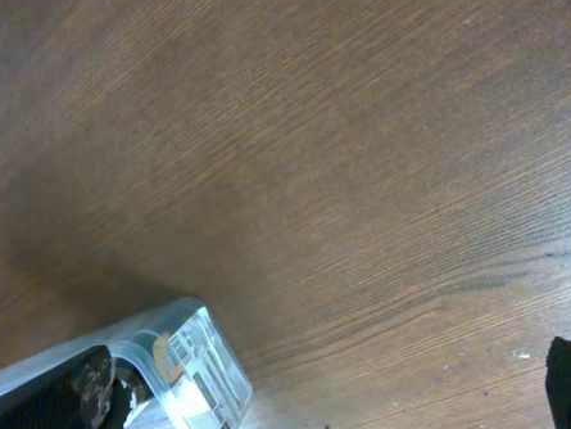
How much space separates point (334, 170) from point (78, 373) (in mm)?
239

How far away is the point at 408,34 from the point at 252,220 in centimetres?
17.4

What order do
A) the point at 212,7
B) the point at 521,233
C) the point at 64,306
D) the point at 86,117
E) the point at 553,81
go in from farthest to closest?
the point at 64,306, the point at 86,117, the point at 212,7, the point at 521,233, the point at 553,81

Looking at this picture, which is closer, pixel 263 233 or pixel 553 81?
pixel 553 81

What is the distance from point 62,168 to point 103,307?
132mm

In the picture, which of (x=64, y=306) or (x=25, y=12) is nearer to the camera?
(x=25, y=12)

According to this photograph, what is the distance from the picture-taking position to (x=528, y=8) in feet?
0.781

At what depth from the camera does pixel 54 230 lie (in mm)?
393

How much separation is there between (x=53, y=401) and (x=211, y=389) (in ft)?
0.895

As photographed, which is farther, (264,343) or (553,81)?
(264,343)

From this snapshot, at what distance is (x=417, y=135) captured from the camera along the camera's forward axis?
0.276 meters

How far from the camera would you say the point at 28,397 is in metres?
0.071

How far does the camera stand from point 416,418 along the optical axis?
0.336 meters

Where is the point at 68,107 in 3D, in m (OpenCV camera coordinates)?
(-0.177, -0.088, 0.353)

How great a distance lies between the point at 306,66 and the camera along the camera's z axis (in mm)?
286

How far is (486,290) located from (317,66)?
199 millimetres

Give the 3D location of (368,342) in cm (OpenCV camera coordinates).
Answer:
(6.8, 10.3, 33.0)

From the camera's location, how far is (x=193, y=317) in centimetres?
34.4

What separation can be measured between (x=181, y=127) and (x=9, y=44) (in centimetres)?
16.3

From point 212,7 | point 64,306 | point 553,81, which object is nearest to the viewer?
point 553,81

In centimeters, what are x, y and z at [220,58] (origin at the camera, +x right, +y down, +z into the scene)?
(-4.6, -11.2, 30.3)

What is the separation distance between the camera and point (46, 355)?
434mm

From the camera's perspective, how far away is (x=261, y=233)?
331 mm
